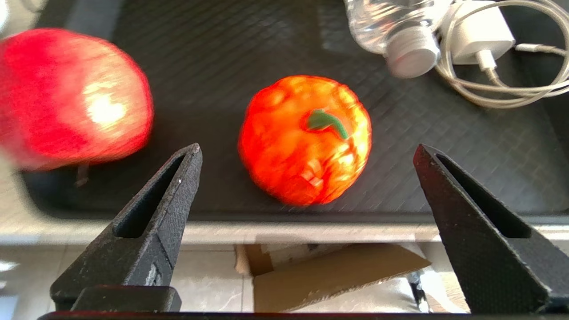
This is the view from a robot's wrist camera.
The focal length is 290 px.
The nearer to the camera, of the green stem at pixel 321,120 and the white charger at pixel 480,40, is the green stem.
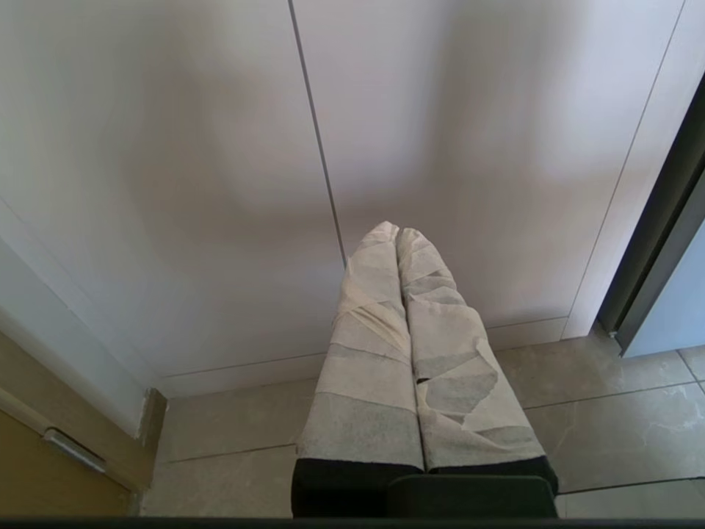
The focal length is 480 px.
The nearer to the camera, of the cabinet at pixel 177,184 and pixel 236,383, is the cabinet at pixel 177,184.
